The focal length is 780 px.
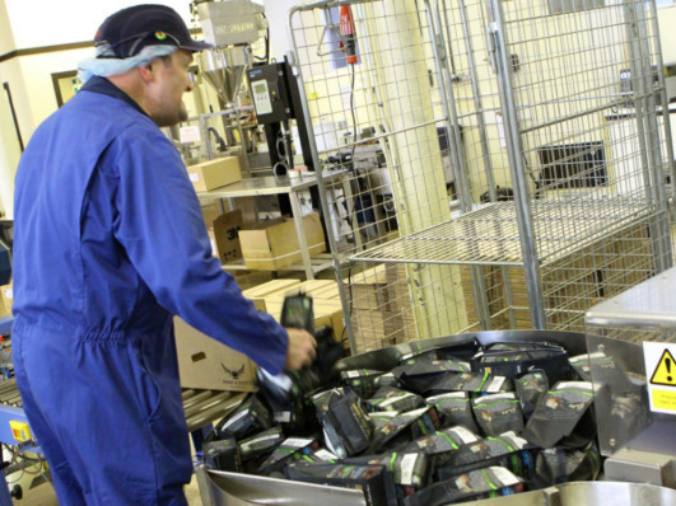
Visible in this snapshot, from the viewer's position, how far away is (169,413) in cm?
167

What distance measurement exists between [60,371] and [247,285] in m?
5.09

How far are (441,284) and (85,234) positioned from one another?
1.70m

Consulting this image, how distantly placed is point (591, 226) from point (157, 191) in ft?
4.26

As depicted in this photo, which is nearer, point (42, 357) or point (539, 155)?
point (42, 357)

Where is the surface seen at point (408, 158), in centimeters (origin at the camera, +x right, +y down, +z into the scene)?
(27, -37, 303)

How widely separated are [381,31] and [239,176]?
3.75m

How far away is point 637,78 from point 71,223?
184 centimetres

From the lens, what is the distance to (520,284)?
2.99 m

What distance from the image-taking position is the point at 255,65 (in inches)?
262

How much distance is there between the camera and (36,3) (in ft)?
33.5

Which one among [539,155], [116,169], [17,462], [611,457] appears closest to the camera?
[611,457]

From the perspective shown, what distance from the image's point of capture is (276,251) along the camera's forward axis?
583 cm

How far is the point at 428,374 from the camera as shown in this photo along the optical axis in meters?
1.87

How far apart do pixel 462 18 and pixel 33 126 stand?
29.1ft

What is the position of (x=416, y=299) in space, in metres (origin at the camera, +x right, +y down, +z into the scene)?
(0.31, 0.18, 3.03)

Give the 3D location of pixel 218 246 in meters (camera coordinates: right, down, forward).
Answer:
(-0.97, -0.06, 6.29)

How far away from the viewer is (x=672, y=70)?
5213mm

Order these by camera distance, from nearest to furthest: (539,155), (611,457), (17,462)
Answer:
1. (611,457)
2. (539,155)
3. (17,462)

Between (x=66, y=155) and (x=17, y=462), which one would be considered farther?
(x=17, y=462)

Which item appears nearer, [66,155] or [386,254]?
[66,155]

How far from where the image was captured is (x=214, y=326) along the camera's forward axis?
156cm

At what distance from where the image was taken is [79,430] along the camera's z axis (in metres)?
1.65
